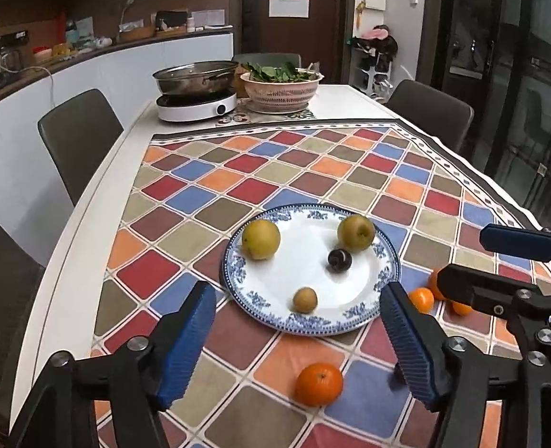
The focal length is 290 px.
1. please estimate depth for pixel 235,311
Pixel 235,311 sits about 0.309 metres away.
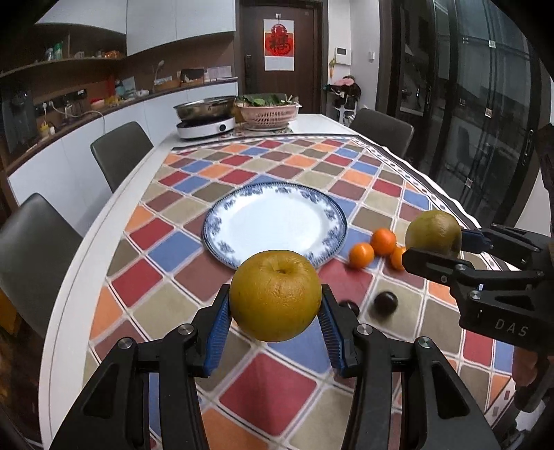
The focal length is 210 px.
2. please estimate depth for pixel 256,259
Pixel 256,259 sits about 0.099 metres away.
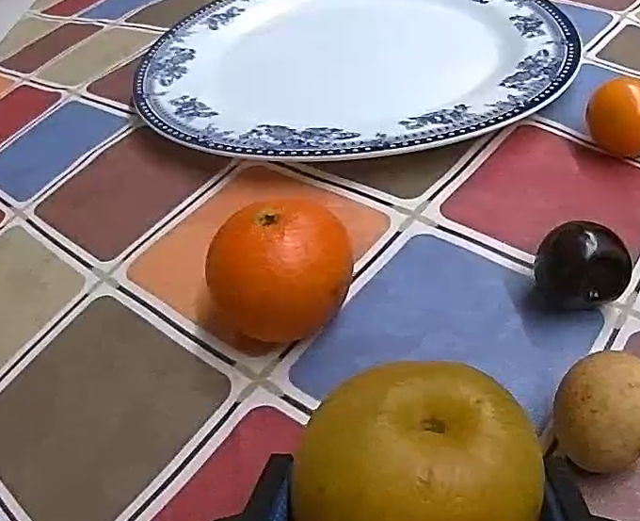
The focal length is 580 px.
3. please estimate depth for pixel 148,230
Pixel 148,230 sits about 0.206 metres away.
